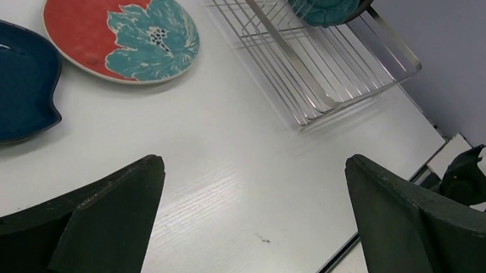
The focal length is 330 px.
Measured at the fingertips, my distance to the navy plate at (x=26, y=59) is 0.373 meters.
